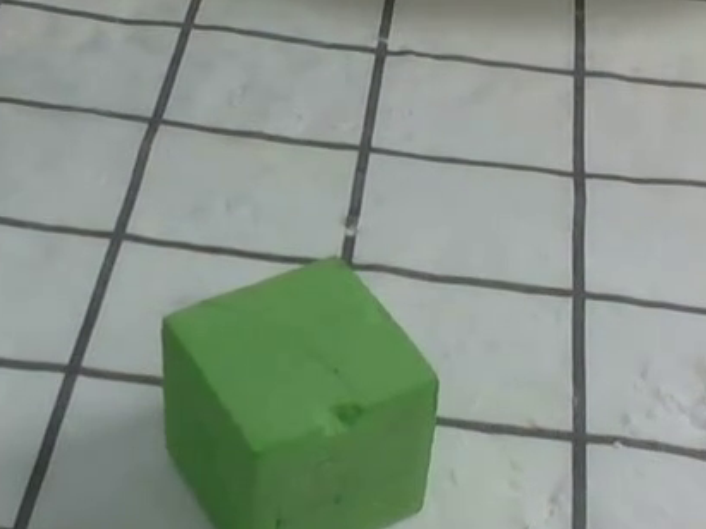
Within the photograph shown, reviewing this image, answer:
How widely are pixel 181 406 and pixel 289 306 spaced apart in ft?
0.084

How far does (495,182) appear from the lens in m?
0.349

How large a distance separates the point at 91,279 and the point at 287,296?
0.068 metres

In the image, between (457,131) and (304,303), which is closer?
(304,303)

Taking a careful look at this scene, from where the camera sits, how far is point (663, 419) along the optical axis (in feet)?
0.977

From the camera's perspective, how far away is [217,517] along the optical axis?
26.6 cm

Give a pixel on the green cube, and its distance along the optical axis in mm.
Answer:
(298,413), 244 mm

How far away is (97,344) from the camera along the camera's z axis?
302 millimetres

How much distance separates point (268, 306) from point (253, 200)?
8.1cm

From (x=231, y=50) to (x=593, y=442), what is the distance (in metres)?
0.143

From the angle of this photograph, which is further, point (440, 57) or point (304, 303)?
point (440, 57)

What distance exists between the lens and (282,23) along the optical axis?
0.391m

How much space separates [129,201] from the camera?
334 millimetres

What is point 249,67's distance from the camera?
37.6 centimetres

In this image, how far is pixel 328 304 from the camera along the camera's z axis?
262 millimetres

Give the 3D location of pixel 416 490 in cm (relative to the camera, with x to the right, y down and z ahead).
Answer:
(1.1, 3.9, 27.0)

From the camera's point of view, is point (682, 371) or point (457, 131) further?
point (457, 131)

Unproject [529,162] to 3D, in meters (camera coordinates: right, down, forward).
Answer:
(0.040, -0.023, 0.355)
